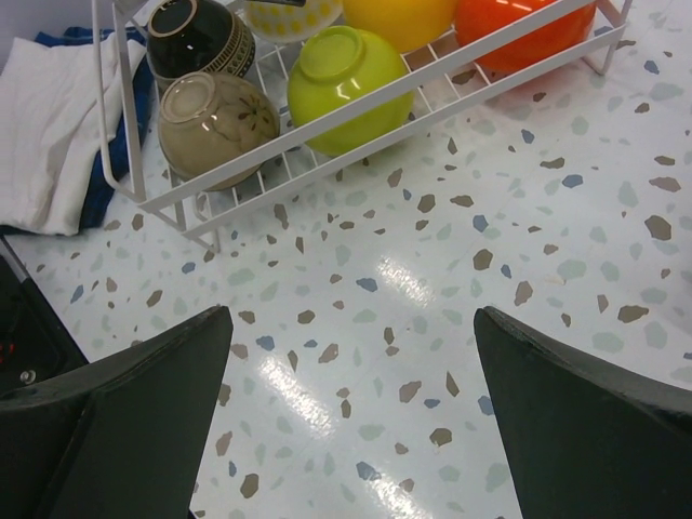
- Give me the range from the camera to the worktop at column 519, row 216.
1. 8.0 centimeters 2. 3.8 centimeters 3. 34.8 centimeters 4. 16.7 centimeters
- 3
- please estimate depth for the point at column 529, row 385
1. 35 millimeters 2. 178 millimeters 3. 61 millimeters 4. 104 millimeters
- 4
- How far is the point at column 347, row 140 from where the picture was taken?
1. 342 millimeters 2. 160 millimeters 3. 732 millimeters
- 1
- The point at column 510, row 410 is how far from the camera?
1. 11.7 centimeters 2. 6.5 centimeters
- 1
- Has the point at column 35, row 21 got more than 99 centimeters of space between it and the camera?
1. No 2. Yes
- 1
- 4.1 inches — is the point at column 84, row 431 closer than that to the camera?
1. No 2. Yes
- 2
